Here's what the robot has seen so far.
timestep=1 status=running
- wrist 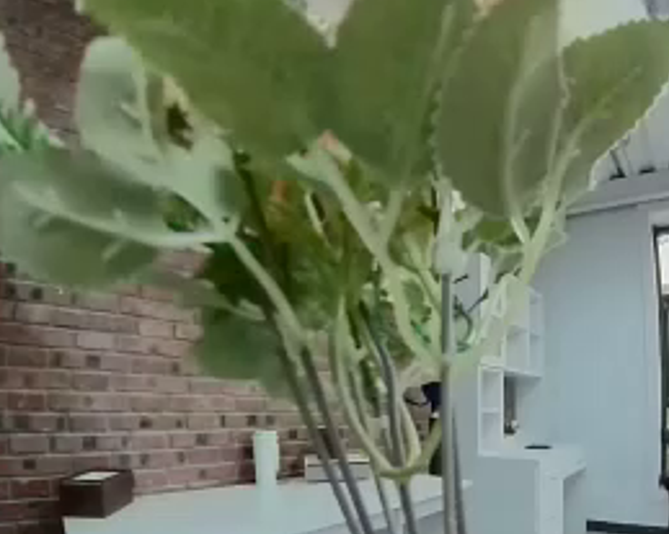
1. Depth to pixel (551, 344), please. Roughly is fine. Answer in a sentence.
I'd say 9 feet.
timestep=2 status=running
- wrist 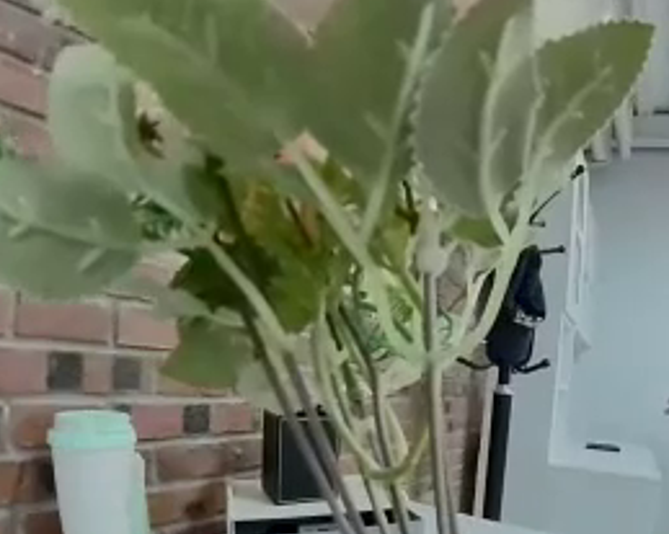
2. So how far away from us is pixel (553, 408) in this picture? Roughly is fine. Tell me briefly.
3 feet.
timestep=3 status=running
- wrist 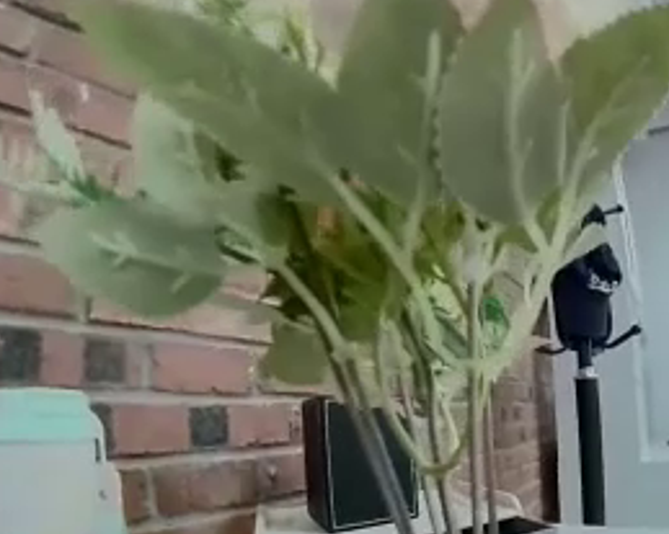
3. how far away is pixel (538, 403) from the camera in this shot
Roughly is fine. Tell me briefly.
3 feet.
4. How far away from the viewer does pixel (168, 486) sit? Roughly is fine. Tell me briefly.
Looks like 1 foot.
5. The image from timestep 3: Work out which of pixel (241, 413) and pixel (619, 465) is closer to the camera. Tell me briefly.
Closer: pixel (241, 413)
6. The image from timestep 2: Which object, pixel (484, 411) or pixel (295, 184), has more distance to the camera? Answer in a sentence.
Pixel (484, 411) is further.
